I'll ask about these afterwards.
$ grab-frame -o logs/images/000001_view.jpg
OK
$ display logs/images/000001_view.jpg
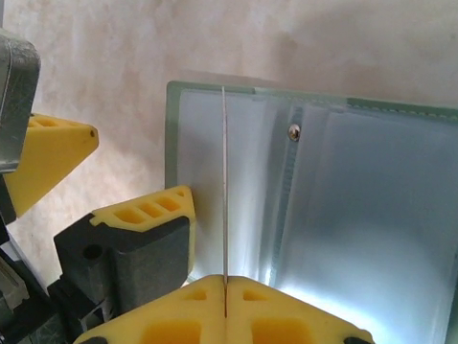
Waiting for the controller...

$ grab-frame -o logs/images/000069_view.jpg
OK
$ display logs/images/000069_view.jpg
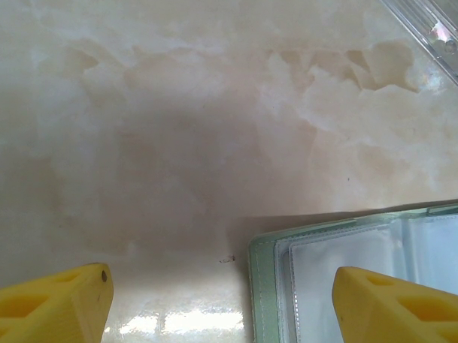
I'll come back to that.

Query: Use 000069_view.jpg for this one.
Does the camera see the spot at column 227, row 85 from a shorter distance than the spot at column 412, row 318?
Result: No
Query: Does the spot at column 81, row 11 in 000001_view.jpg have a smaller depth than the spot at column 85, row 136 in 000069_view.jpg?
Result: No
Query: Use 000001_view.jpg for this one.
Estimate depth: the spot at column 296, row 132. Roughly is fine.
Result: 15 cm
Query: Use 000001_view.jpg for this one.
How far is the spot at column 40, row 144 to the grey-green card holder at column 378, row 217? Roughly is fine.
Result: 17 cm
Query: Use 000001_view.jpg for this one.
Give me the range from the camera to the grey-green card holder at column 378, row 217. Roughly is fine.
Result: 13 cm
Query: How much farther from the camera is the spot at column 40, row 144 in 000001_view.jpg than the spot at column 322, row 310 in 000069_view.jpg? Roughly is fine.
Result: 5 cm
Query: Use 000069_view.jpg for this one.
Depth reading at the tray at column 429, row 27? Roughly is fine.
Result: 16 cm
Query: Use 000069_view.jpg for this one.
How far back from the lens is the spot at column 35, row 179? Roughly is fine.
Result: 12 cm
